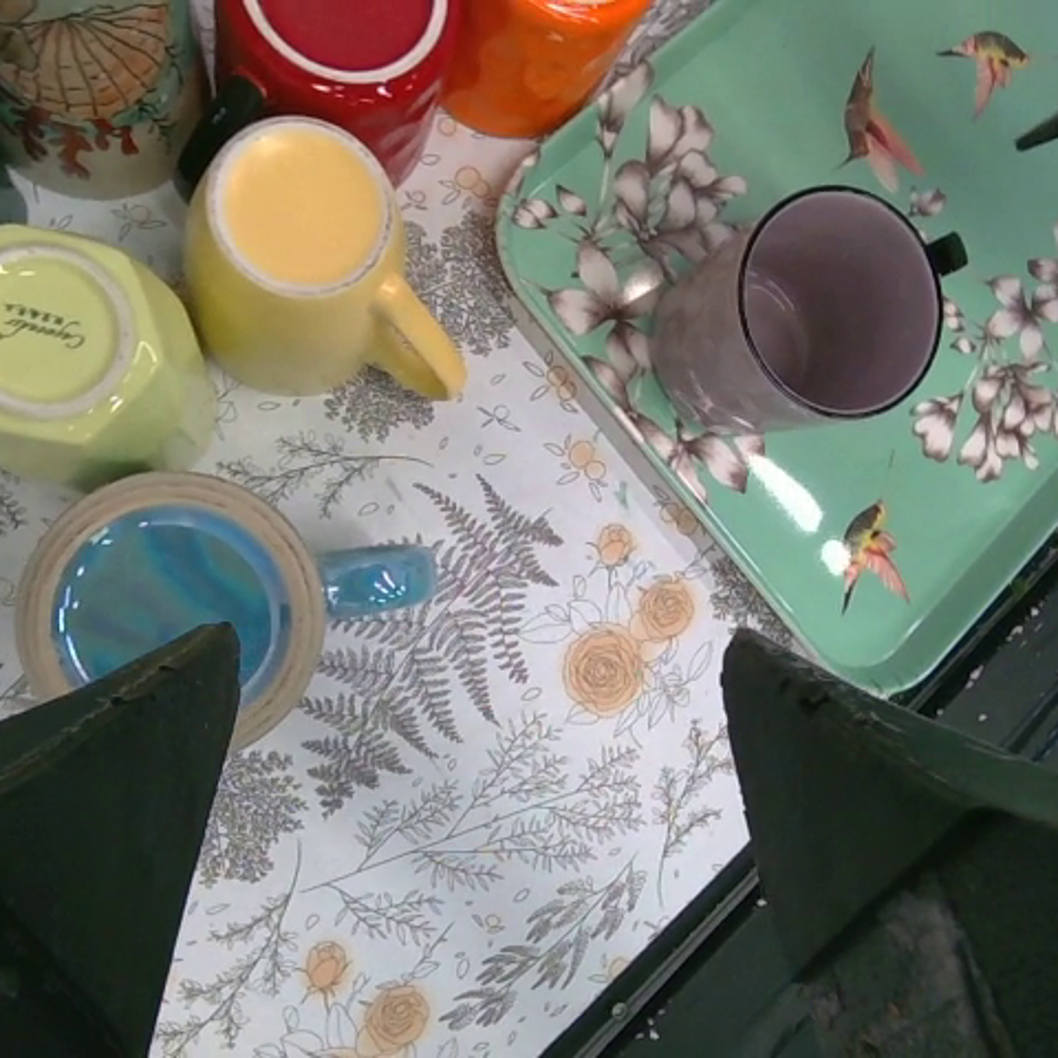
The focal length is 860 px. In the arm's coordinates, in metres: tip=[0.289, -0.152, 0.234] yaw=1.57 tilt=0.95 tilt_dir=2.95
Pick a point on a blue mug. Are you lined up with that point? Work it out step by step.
Blue mug: pixel (157, 556)
Spot straight below the gripper: (377, 620)
Error right in the picture ≈ -0.064 m
Error up in the picture ≈ 0.019 m
Picture right, in the arm's axes = (cos(yaw), sin(yaw)) = (cos(1.57), sin(1.57)) = (0.001, 1.000)
Picture up, in the arm's axes = (-sin(yaw), cos(yaw)) = (-1.000, 0.001)
Move = error right × picture right + error up × picture up = -0.064 × (0.001, 1.000) + 0.019 × (-1.000, 0.001) = (-0.019, -0.064) m
New position = tip + move = (0.289, -0.152) + (-0.019, -0.064) = (0.270, -0.216) m
Length of the move = √((-0.019)² + (-0.064)²) = 0.067 m
Lined up (within 0.02 m)? 0.067 ≥ 0.02, so no
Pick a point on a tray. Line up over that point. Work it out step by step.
Tray: pixel (1043, 384)
Spot straight below the gripper: (377, 620)
Error right in the picture ≈ 0.364 m
Error up in the picture ≈ 0.120 m
Picture right, in the arm's axes = (cos(yaw), sin(yaw)) = (cos(1.57), sin(1.57)) = (0.001, 1.000)
Picture up, in the arm's axes = (-sin(yaw), cos(yaw)) = (-1.000, 0.001)
Move = error right × picture right + error up × picture up = 0.364 × (0.001, 1.000) + 0.120 × (-1.000, 0.001) = (-0.120, 0.364) m
New position = tip + move = (0.289, -0.152) + (-0.120, 0.364) = (0.169, 0.212) m
Length of the move = √((-0.120)² + 0.364²) = 0.383 m
Lined up already (within 0.02 m)? 0.383 ≥ 0.02, so no
